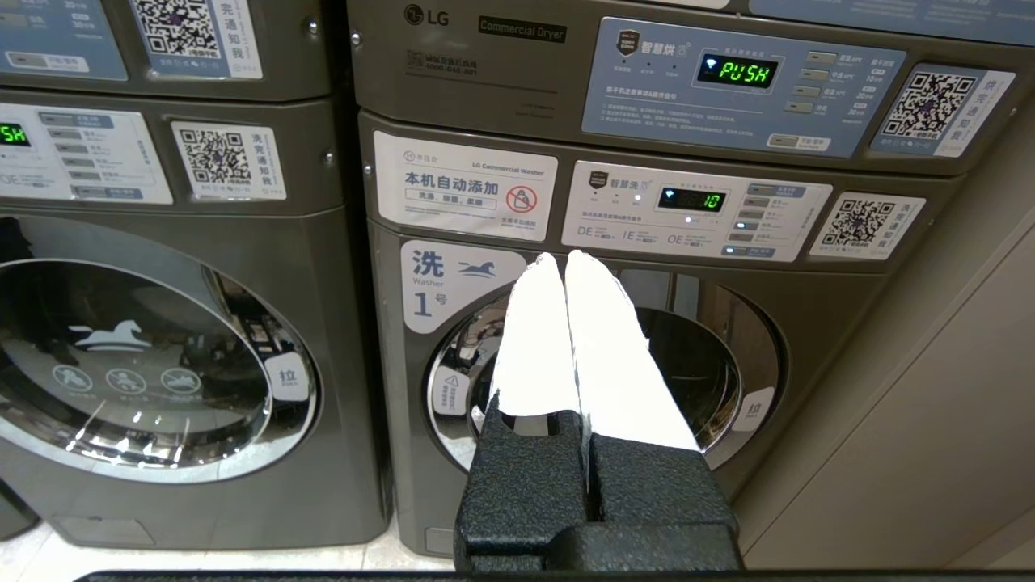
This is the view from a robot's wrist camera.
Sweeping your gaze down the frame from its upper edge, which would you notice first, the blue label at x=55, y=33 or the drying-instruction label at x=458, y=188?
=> The blue label.
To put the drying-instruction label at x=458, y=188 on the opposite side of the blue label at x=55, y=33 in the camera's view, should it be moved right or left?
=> Left.
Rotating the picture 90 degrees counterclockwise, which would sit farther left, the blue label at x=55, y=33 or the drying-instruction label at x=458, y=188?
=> The blue label.
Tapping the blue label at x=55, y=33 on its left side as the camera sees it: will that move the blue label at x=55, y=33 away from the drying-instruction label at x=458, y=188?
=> No.
